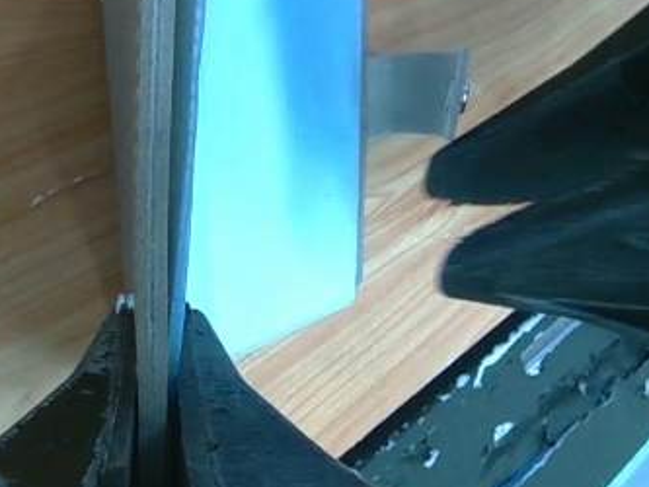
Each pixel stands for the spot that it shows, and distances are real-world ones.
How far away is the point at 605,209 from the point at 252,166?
69mm

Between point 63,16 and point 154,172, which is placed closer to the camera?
point 154,172

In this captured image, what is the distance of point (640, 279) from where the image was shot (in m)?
0.18

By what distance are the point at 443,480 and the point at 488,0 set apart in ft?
0.53

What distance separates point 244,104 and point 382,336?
107 mm

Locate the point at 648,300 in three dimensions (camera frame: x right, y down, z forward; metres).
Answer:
(0.065, 0.012, 0.187)

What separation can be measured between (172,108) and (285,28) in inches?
2.72

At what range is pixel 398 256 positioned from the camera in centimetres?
25.5

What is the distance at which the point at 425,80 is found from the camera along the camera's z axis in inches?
8.43

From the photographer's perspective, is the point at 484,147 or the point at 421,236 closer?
the point at 484,147

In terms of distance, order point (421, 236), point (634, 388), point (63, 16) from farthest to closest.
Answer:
1. point (634, 388)
2. point (421, 236)
3. point (63, 16)

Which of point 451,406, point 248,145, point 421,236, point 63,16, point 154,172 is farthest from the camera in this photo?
point 451,406

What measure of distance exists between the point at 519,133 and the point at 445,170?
18 mm

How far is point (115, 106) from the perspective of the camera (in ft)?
0.54

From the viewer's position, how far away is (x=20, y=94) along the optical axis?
153 mm

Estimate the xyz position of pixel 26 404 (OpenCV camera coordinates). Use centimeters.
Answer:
(-6.3, 3.4, 17.1)

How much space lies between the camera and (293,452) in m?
0.09

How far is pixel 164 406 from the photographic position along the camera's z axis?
10.4 cm

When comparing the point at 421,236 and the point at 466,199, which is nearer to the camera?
the point at 466,199

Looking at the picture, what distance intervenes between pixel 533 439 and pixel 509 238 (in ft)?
0.63

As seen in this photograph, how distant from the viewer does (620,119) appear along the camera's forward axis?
19.0cm

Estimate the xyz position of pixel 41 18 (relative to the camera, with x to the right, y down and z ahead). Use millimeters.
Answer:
(-53, -43, 153)

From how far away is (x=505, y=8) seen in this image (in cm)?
26.5
